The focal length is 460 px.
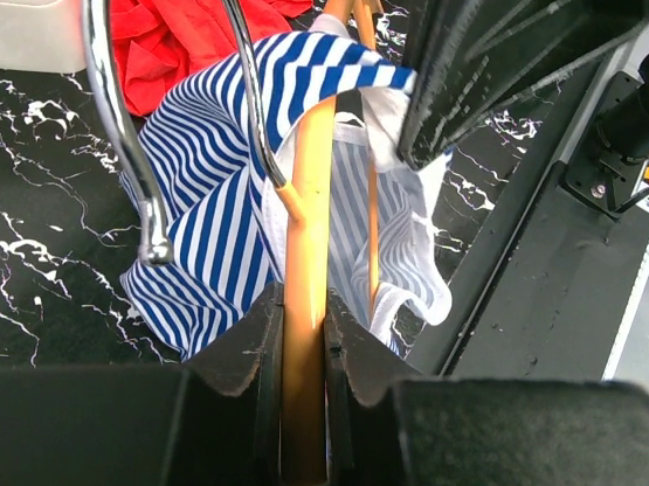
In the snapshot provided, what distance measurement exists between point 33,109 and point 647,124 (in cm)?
57.8

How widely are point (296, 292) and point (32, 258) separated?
1.042 feet

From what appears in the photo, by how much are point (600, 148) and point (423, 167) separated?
44.1cm

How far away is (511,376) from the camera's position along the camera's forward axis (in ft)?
1.283

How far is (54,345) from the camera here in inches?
12.94

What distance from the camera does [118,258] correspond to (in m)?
0.360

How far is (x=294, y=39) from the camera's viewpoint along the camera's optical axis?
147mm

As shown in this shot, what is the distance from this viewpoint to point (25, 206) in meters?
0.359

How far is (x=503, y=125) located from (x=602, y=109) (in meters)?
0.125

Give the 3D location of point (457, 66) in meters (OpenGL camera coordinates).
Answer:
(0.038, 0.051, -0.130)

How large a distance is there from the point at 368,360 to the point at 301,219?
49 mm

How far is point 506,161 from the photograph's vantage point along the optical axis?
47.5 centimetres

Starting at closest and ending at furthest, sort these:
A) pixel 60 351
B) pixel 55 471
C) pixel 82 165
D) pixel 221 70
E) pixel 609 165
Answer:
pixel 55 471 < pixel 221 70 < pixel 60 351 < pixel 82 165 < pixel 609 165

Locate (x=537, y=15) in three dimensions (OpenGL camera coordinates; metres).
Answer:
(0.061, 0.066, -0.131)

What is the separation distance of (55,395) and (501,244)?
0.450 m

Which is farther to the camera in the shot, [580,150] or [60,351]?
[580,150]

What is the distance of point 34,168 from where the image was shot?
1.215 feet

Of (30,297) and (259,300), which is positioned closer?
(259,300)

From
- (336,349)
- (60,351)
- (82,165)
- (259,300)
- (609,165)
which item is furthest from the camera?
(609,165)

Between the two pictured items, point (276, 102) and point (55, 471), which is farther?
point (276, 102)

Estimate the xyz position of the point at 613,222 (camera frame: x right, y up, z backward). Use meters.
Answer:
(0.296, 0.021, -0.471)

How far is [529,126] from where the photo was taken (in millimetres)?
500

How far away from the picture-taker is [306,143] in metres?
0.132
